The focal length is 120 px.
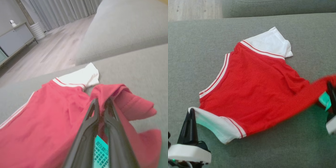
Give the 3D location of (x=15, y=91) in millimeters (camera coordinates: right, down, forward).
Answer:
(-249, 30, 466)

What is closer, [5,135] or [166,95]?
[166,95]

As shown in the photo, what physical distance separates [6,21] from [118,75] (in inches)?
129.15

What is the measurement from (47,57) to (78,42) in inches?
21.32

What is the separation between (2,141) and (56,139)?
139 mm

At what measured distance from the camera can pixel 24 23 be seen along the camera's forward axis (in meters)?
2.803

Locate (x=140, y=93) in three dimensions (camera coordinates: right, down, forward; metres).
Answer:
(0.104, 0.017, 0.208)

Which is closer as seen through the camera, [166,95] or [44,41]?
[166,95]

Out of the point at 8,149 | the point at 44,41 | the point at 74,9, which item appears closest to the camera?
the point at 8,149

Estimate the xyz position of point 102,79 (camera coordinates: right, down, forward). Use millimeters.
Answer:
(46, -10, 287)

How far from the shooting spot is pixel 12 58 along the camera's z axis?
9.198 ft

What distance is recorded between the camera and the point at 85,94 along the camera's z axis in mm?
247

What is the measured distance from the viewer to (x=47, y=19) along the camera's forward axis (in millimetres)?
3778

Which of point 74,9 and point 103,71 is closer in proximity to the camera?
point 103,71

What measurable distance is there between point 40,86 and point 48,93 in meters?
0.090

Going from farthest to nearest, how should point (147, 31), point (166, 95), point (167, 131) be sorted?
point (147, 31) → point (166, 95) → point (167, 131)

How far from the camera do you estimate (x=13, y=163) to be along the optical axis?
20.2cm

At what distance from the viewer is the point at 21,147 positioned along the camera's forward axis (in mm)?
225

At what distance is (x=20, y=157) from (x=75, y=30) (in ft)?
9.070

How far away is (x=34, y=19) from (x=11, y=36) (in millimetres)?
1297

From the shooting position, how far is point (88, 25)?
259.6 cm

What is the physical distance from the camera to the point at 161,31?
44.0 centimetres

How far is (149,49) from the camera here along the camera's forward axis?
0.332m
